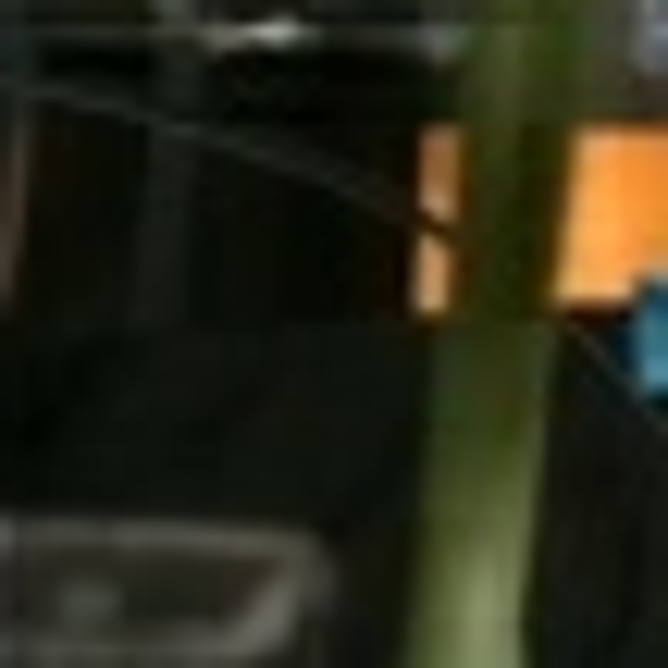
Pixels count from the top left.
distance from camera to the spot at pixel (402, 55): 2032 mm
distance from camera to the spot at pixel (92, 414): 1147 mm
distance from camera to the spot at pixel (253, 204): 2143 mm
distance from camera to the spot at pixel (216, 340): 1157 mm
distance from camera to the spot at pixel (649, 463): 1085 mm
